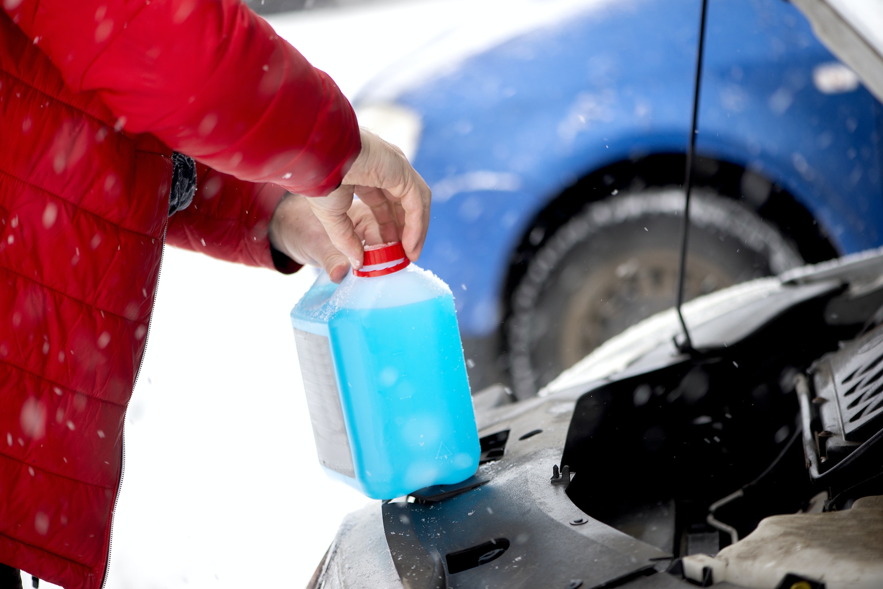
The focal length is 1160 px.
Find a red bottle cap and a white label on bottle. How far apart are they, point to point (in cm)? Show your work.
Red bottle cap: pixel (382, 259), depth: about 106.3 cm
White label on bottle: pixel (324, 401), depth: about 110.9 cm
Gap in the image plane: about 14.6 cm
Depth gap = 110.9 - 106.3 = 4.6 cm
Straight-line distance = sqrt(gap in the image plane^2 + depth gap^2) = sqrt(14.6^2 + 4.6^2) = 15.3 cm
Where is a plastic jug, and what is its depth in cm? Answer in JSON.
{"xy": [386, 377], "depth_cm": 107.7}
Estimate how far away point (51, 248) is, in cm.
90.3
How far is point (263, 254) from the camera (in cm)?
122.2
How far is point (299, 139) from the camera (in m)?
0.892
